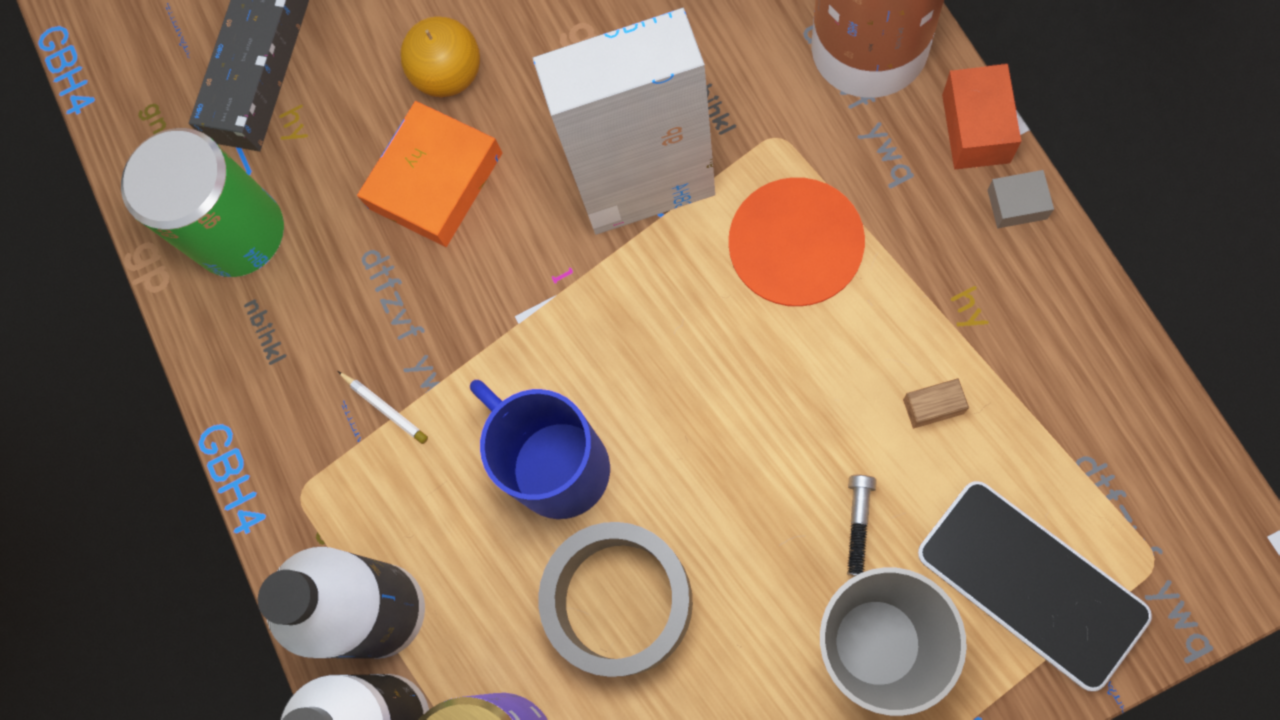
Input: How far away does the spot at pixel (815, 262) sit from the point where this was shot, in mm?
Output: 836 millimetres
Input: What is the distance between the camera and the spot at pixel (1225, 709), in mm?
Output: 1527 millimetres
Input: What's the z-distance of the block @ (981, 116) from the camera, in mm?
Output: 820 millimetres
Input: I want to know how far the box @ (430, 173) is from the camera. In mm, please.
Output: 860 millimetres
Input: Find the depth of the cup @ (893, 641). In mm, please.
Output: 765 millimetres
